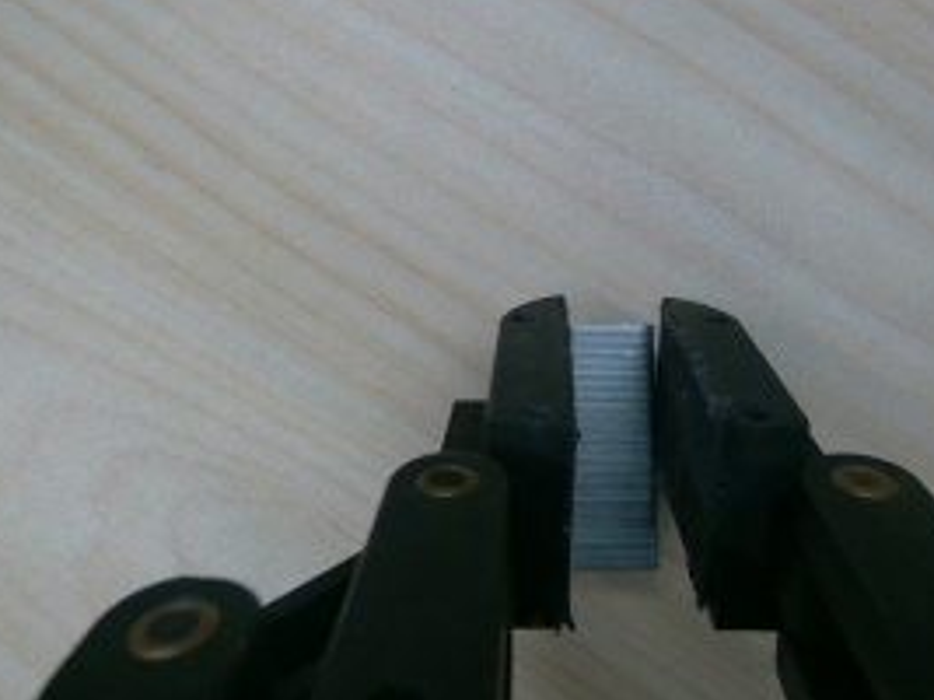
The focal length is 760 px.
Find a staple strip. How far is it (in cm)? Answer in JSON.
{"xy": [613, 449], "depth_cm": 9.0}
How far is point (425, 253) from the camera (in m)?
0.120
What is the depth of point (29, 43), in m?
0.124
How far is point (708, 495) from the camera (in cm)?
7.4
